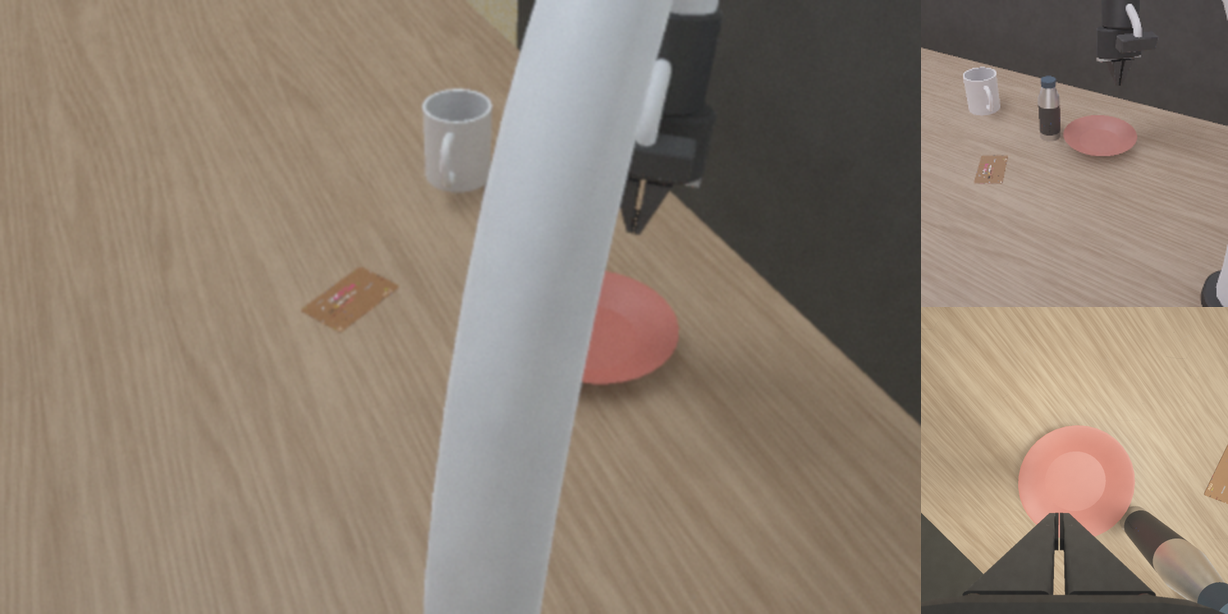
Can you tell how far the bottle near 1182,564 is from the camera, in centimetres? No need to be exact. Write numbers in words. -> fourteen centimetres
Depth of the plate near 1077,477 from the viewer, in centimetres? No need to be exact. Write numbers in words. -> twenty-three centimetres
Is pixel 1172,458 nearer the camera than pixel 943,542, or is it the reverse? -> pixel 1172,458
